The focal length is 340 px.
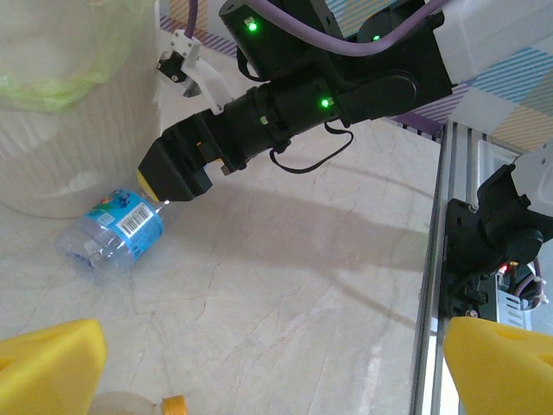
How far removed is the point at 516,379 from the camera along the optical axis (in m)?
0.069

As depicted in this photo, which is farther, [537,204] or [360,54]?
[537,204]

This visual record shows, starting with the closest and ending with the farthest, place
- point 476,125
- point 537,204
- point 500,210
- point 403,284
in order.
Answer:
point 537,204 < point 500,210 < point 403,284 < point 476,125

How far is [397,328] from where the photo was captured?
39.7cm

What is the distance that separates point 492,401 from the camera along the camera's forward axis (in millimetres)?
76

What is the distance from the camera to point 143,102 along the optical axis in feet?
1.138

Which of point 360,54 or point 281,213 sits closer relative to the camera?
point 360,54

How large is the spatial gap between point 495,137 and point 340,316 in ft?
1.689

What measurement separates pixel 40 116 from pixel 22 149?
0.151 ft

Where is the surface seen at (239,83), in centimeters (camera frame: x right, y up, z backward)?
(-5.7, 22.6, -60.9)

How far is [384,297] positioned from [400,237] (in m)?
0.100

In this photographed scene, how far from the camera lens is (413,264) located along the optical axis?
0.454 metres

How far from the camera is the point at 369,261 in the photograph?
0.443 metres

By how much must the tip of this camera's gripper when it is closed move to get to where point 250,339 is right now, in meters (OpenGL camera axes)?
(-0.024, -0.104, -0.268)

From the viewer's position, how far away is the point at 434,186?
1.802 feet

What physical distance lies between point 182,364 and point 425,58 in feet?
1.107

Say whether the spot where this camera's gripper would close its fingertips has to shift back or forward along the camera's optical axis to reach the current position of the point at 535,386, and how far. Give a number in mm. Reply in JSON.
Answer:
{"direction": "back", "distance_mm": 29}

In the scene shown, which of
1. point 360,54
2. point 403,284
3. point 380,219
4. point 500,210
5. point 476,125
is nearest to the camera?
point 360,54

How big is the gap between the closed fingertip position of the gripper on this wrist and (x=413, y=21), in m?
0.213

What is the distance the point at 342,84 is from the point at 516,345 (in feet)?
0.689

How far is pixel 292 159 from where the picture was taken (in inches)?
20.65

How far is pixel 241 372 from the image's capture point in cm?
34.1

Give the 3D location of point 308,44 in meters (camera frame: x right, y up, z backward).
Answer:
(0.025, 0.113, -0.231)

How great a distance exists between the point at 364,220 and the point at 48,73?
0.395 metres

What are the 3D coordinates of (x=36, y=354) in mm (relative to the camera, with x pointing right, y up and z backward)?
(-48, -30, -69)

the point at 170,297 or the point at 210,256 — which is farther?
the point at 210,256

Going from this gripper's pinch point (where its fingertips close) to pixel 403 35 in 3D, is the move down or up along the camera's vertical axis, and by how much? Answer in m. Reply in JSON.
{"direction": "up", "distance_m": 0.148}
